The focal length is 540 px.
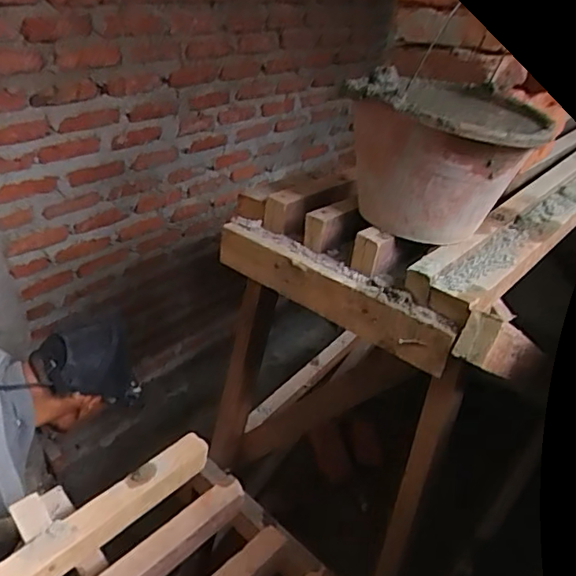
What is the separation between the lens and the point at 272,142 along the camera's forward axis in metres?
2.14

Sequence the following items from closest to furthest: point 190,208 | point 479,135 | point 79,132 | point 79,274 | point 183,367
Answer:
point 479,135, point 79,132, point 79,274, point 190,208, point 183,367

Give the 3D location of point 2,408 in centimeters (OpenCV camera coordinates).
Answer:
(-48.3, 20.4, 91.0)

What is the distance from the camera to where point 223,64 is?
178.2cm

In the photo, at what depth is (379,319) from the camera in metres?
0.65

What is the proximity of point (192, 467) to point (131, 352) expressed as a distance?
1298 mm

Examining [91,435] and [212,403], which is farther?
[212,403]

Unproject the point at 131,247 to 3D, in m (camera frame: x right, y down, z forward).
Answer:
(-0.525, -0.135, 1.799)

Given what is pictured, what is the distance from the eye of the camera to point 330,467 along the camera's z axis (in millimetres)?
2136

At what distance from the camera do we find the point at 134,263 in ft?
6.04

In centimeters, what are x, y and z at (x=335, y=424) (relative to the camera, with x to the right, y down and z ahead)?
(18.9, 54.1, 213.3)

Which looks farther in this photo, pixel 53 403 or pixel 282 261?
pixel 53 403

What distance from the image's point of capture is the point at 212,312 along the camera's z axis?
87.72 inches

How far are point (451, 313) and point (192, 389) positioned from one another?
5.948 feet

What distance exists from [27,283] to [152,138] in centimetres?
56.6

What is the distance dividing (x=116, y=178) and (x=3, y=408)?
2.936 ft

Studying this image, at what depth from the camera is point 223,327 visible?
230.1 centimetres

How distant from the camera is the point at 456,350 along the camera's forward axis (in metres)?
0.60

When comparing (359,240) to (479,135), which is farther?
(359,240)

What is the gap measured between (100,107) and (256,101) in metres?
0.64

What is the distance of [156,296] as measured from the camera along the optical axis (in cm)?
197.5

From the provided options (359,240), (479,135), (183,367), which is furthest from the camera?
(183,367)

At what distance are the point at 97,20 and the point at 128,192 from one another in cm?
49.2
